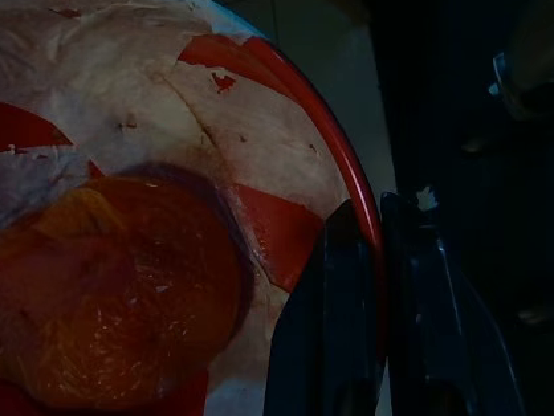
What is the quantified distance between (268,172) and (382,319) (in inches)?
2.70

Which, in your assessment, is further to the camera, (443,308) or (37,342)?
(37,342)

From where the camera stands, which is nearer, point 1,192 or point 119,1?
point 119,1

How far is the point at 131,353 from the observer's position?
137 millimetres

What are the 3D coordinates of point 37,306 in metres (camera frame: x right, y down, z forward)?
(-0.057, 0.023, 0.138)

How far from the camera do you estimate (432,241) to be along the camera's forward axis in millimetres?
81

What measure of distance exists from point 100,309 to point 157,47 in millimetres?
63

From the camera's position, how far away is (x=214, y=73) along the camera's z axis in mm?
128

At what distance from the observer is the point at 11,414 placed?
153 mm

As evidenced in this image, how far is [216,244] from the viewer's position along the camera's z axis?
148mm

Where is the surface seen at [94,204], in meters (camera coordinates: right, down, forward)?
(-0.045, -0.001, 0.142)

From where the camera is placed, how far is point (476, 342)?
7.0cm

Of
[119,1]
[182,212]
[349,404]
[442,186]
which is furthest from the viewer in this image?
[442,186]

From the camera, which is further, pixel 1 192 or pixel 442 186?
pixel 442 186

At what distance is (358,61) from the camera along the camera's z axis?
3.062ft

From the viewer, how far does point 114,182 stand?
14.6 cm

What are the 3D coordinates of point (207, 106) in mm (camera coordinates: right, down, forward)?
(-18, -26, 140)

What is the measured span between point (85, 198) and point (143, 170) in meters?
0.02

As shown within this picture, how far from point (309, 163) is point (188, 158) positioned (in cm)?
4.1

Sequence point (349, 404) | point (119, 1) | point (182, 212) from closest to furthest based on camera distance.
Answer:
point (349, 404)
point (119, 1)
point (182, 212)

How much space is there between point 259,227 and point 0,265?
0.212ft

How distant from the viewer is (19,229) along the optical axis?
0.476ft

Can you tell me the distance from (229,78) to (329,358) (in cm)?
7.9
